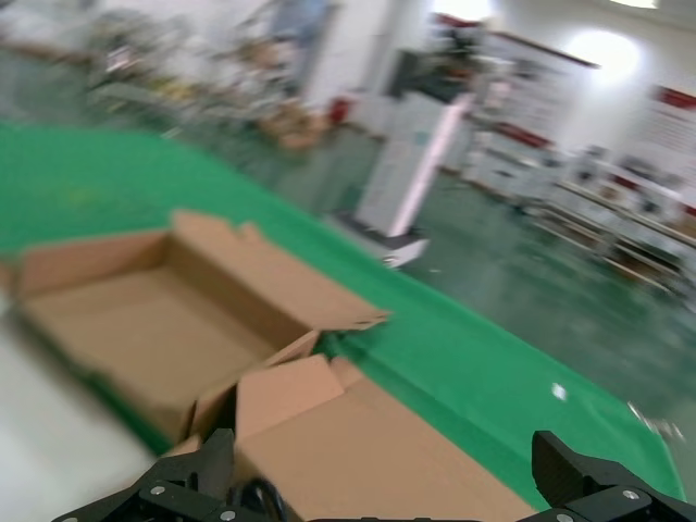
Camera distance of pixel (237, 349)?
Answer:
47.6 cm
i need the depth for pixel (614, 320)
Answer:
376.8 cm
Distance of pixel (328, 32) from the lens?
Answer:
537.3 cm
